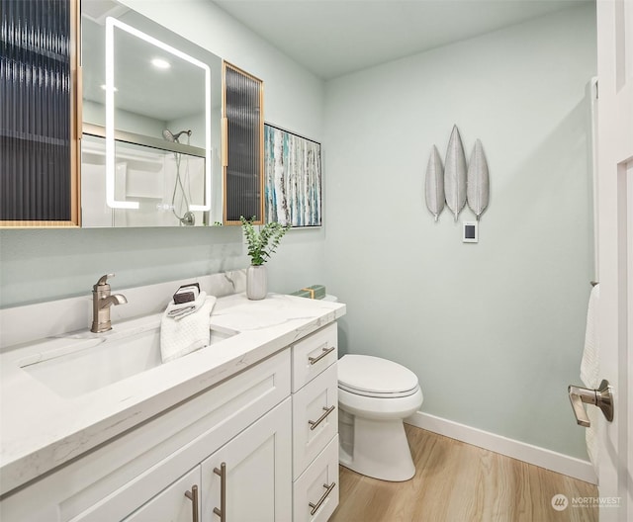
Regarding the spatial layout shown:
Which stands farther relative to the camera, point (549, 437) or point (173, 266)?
point (549, 437)

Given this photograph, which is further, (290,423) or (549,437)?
(549,437)

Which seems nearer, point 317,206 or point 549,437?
point 549,437

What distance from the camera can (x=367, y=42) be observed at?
6.69 ft

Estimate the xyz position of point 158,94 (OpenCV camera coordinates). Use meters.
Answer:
(-0.62, -0.66, 1.36)

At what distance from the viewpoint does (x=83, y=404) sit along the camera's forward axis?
0.68 m

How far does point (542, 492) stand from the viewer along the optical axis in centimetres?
170

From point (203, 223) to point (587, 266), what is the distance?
1.91 meters

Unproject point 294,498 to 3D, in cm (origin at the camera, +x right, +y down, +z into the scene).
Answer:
(-8, 84, 122)

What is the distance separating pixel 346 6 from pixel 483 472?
2.53m

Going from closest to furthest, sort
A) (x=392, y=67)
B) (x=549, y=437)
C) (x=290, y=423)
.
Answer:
1. (x=290, y=423)
2. (x=549, y=437)
3. (x=392, y=67)

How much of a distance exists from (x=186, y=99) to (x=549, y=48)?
1.85m

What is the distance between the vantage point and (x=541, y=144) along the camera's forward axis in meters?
1.83

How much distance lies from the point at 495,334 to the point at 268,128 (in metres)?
1.79

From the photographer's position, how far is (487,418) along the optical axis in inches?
80.5

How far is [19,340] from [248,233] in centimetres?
95

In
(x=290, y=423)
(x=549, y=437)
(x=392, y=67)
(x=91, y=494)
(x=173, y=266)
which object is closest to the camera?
(x=91, y=494)

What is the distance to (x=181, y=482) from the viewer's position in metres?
0.80

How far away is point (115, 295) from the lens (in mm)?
1133

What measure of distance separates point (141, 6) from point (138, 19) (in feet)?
0.44

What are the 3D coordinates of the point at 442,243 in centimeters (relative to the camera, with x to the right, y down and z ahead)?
(79, -11, 215)

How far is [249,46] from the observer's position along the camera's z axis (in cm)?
188

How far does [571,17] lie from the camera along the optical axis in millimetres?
1741
